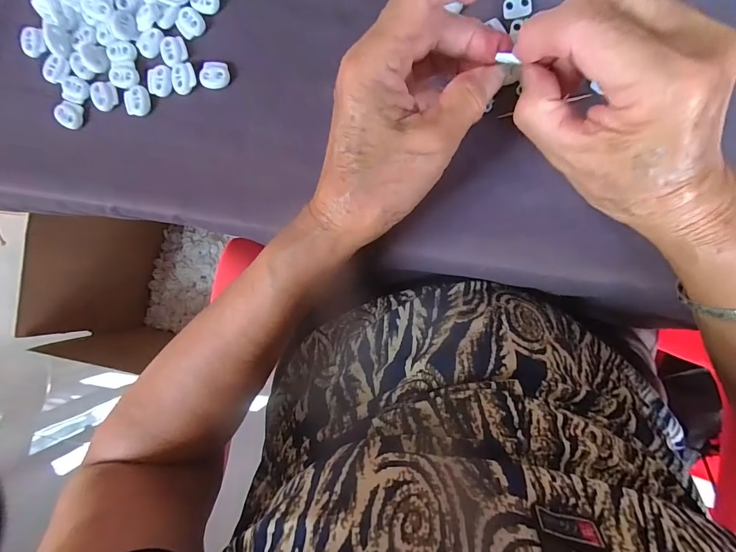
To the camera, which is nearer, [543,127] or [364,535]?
[364,535]

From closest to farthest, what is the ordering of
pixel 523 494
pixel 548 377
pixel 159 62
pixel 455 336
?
pixel 523 494 → pixel 548 377 → pixel 455 336 → pixel 159 62

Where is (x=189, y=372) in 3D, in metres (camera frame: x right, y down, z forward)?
(-0.106, 0.057, 0.226)

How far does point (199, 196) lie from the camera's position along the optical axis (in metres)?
0.29

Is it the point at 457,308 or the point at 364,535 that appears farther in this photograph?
the point at 457,308

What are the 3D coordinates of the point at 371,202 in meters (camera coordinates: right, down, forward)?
(0.002, -0.035, 0.181)

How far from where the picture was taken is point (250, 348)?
0.22m

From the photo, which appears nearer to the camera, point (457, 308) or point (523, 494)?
point (523, 494)

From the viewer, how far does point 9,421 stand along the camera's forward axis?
149.2cm

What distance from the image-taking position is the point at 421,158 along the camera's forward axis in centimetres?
17.4

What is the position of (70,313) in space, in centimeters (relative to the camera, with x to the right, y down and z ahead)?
(-48.5, 6.0, 61.7)

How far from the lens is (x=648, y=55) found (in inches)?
5.61

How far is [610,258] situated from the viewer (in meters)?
0.25

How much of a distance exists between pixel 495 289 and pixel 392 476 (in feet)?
0.58

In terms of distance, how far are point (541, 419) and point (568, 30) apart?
0.18 meters

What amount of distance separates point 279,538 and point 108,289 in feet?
2.29

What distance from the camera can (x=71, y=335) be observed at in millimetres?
634

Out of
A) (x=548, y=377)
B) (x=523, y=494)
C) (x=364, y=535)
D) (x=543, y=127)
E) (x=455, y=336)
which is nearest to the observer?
(x=364, y=535)

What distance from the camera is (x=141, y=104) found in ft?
0.95

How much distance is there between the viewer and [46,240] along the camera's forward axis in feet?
1.84

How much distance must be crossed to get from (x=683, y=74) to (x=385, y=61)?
0.11 meters

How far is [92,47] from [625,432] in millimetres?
461

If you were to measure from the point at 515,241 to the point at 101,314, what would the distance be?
725 millimetres
